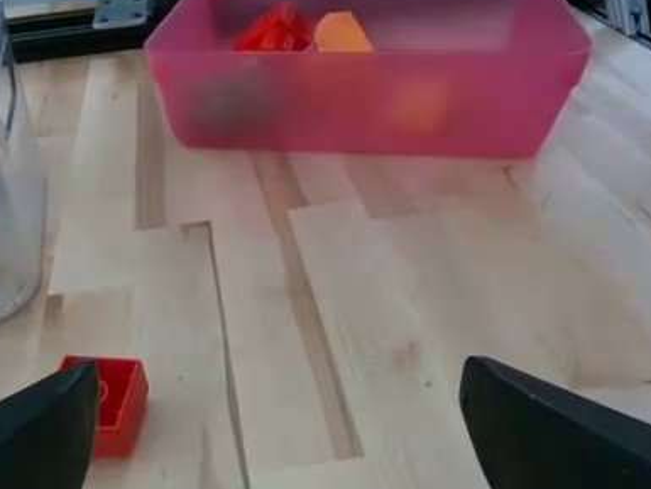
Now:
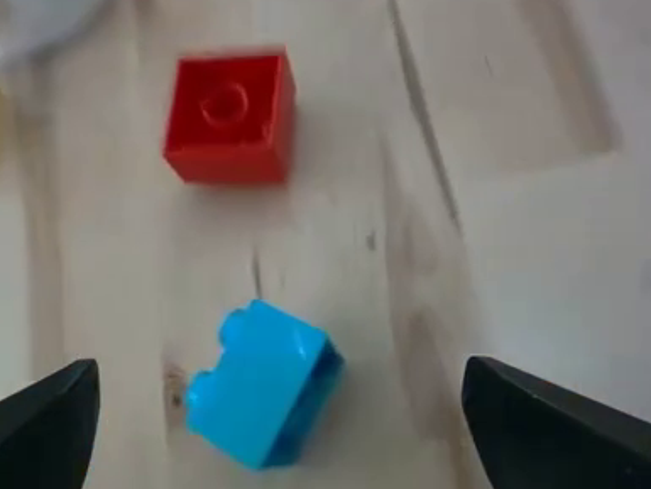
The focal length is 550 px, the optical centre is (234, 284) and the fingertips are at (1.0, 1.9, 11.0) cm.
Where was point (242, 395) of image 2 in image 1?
out of view
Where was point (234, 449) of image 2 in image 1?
out of view
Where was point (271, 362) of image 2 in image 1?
out of view
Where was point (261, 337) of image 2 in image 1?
out of view
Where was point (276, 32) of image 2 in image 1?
[143, 349]
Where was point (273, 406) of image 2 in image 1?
out of view
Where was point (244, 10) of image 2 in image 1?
[125, 329]
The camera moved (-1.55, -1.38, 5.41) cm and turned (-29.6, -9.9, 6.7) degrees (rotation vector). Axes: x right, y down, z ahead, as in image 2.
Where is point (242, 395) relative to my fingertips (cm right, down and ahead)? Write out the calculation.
Match in image 1: out of view, so can't triangulate
Depth by eye ≈ 11.2 cm
Right of the camera = (x - centre x) · depth / focal length = (242 - 234) · 11.2 / 550 = 0.2 cm
Down from the camera = (y - centre y) · depth / focal length = (395 - 284) · 11.2 / 550 = 2.3 cm
From the fingertips = (right, down, depth) - fingertips = (0.2, 2.3, 11.2) - (1.0, 1.9, 11.0) = (-0.8, 0.4, 0.2) cm
Between the fingers? yes
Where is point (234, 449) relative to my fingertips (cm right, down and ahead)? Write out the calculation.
Match in image 1: out of view, so can't triangulate
Depth by eye ≈ 10.9 cm
Right of the camera = (x - centre x) · depth / focal length = (234 - 234) · 10.9 / 550 = 0.0 cm
Down from the camera = (y - centre y) · depth / focal length = (449 - 284) · 10.9 / 550 = 3.3 cm
From the fingertips = (right, down, depth) - fingertips = (0.0, 3.3, 10.9) - (1.0, 1.9, 11.0) = (-1.0, 1.4, -0.1) cm
Between the fingers? maybe
